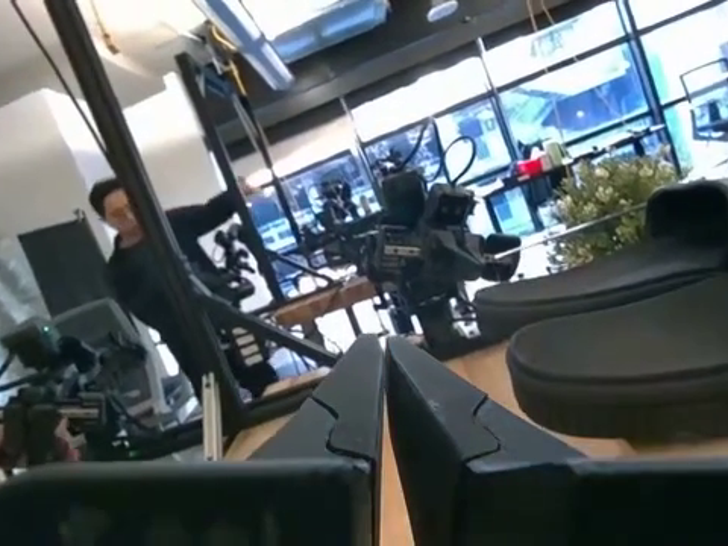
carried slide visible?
No.

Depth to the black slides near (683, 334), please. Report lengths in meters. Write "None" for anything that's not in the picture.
0.20 m.

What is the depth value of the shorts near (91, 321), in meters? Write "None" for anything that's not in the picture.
None

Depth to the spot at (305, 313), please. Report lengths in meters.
1.93 m.

